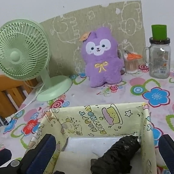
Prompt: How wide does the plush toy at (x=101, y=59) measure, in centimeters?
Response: about 12.4 cm

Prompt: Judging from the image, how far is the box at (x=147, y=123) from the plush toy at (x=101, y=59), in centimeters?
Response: about 31.2 cm

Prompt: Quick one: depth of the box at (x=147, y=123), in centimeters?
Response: about 18.2 cm

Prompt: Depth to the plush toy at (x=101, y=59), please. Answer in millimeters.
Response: about 434 mm

